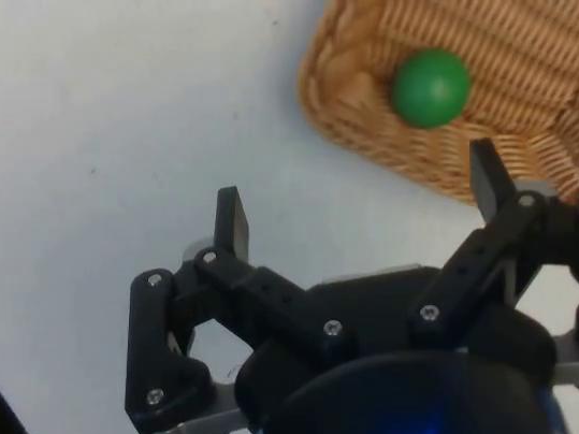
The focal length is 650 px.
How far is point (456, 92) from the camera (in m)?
0.361
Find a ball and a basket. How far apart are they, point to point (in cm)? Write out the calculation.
Ball: pixel (430, 88), depth ≈ 35.9 cm
Basket: pixel (352, 124), depth ≈ 36.6 cm
Gap across the image ≈ 4.5 cm
Depth gap = 36.6 - 35.9 = 0.7 cm
Total distance = sqrt(gap across the image^2 + depth gap^2) = sqrt(4.5^2 + 0.7^2) = 4.6 cm
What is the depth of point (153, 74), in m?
0.417
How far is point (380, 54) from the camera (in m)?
0.385
